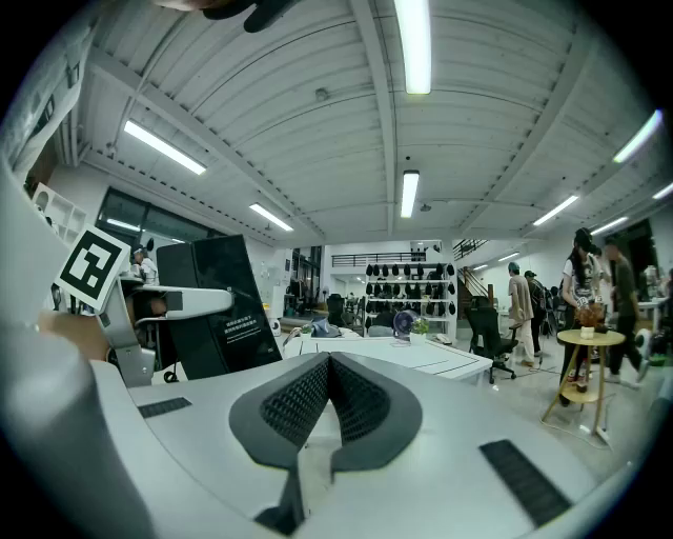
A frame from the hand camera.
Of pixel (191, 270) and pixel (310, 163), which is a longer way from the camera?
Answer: pixel (310, 163)
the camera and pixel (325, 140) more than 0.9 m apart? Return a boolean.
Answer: true
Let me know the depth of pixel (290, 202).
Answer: 3.01 m
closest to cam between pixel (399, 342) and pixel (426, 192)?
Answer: pixel (399, 342)
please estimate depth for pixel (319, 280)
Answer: 5.72 m
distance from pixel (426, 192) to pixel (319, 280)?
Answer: 4.30 m
